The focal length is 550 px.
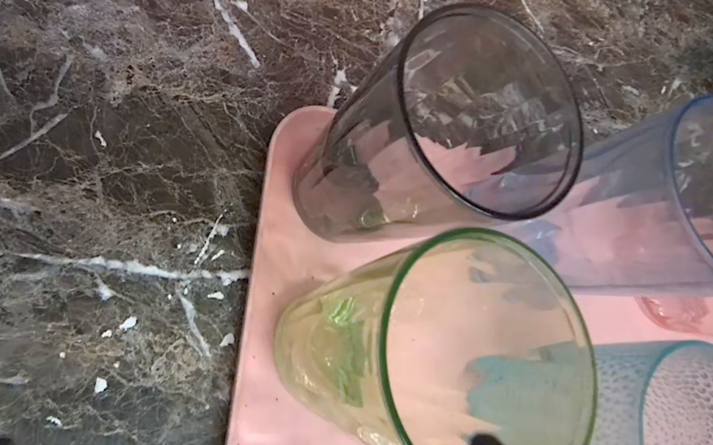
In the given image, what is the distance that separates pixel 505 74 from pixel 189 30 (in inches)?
7.35

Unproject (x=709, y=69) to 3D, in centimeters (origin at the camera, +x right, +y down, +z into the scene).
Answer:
(29.2, -12.7, 53.6)

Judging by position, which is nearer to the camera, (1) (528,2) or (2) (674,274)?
(2) (674,274)

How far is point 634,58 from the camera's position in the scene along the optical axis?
1.631 ft

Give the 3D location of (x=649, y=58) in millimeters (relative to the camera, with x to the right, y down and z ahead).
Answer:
(233, -130, 505)

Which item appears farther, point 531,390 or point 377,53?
point 377,53

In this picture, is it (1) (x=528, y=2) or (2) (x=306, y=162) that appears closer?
(2) (x=306, y=162)

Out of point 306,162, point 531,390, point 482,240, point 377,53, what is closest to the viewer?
point 482,240

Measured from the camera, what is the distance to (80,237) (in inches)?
10.71

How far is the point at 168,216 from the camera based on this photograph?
296mm

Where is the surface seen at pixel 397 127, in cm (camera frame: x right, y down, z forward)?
(1.3, -3.3, 20.7)

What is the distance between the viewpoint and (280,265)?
0.320 meters

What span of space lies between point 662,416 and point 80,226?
0.276 m

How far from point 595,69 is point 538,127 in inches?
10.26

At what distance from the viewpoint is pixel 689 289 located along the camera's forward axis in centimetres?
28.3

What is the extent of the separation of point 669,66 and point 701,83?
34 mm

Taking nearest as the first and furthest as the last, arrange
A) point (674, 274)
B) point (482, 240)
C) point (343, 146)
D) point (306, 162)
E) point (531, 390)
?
1. point (482, 240)
2. point (531, 390)
3. point (343, 146)
4. point (674, 274)
5. point (306, 162)

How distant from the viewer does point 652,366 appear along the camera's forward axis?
0.888ft

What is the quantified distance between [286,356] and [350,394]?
8.3cm

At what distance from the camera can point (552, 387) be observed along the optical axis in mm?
227

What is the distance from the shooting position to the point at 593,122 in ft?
1.519

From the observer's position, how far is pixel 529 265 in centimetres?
22.0

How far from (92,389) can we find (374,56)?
0.859 feet
